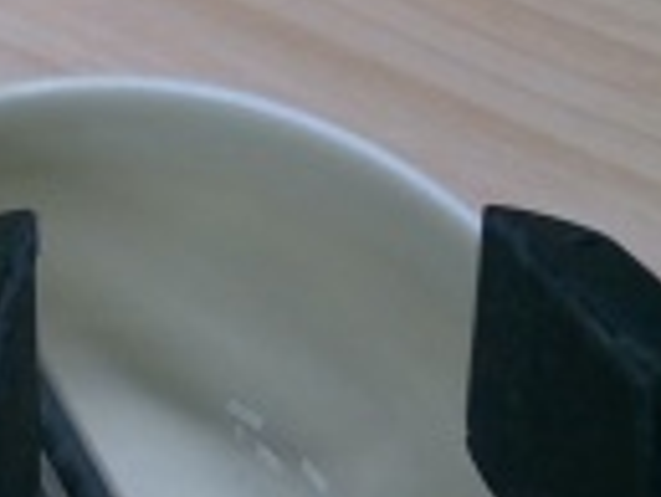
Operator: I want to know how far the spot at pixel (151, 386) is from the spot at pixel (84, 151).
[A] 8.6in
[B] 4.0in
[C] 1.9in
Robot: C
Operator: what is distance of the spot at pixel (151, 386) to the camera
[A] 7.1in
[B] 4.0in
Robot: A
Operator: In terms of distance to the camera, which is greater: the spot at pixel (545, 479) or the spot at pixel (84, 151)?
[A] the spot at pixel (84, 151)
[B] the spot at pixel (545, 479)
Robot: A
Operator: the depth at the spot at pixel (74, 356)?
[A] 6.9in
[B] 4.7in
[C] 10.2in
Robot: A
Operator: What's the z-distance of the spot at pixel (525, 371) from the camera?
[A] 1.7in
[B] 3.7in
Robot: B
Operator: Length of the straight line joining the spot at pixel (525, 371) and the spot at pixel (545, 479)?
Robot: 0.3in
